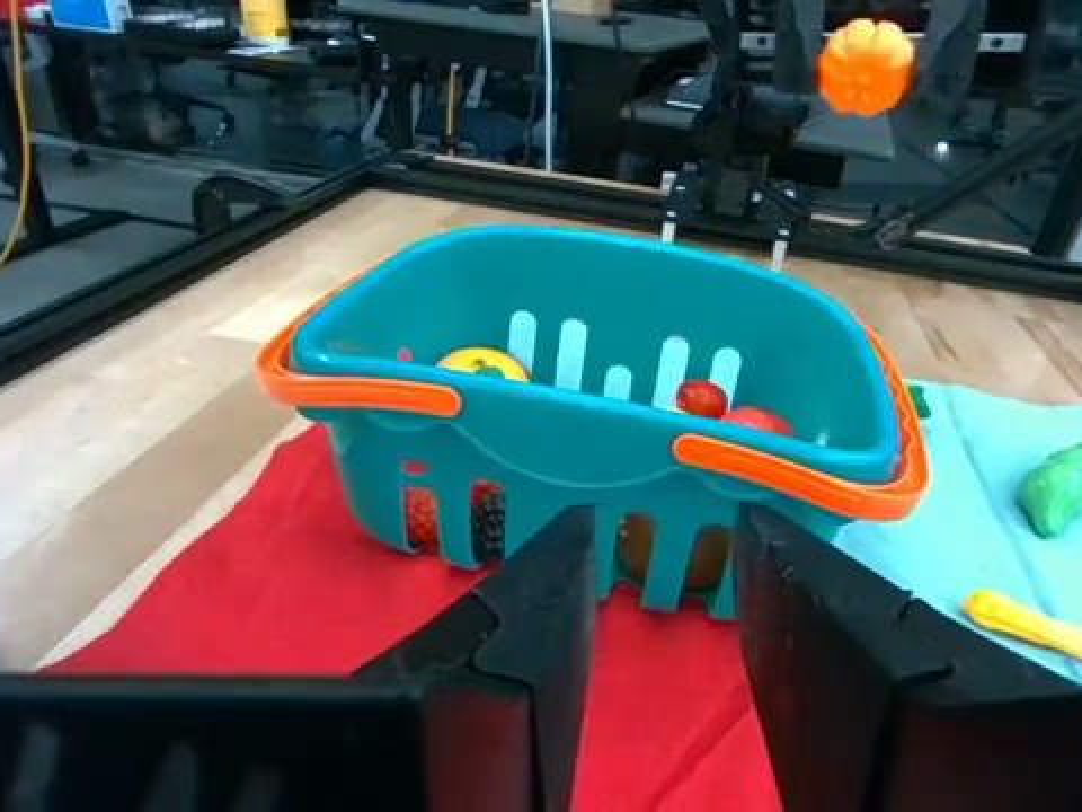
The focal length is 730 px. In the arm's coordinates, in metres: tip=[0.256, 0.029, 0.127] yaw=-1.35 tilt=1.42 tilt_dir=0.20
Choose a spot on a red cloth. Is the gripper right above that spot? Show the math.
Red cloth: pixel (287, 598)
Spot straight below the gripper: below the image
Error right in the image ≈ -0.113 m
Error up in the image ≈ 0.120 m
Image right, in the arm's axes = (cos(yaw), sin(yaw)) = (cos(-1.35), sin(-1.35)) = (0.219, -0.976)
Image up, in the arm's axes = (-sin(yaw), cos(yaw)) = (0.976, 0.219)
Move = error right × image right + error up × image up = -0.113 × (0.219, -0.976) + 0.120 × (0.976, 0.219) = (0.092, 0.137) m
New position = tip + move = (0.256, 0.029) + (0.092, 0.137) = (0.348, 0.166) m
Distance to move = √(0.092² + 0.137²) = 0.165 m
Lined up (within 0.02 m)? 0.165 ≥ 0.02, so no
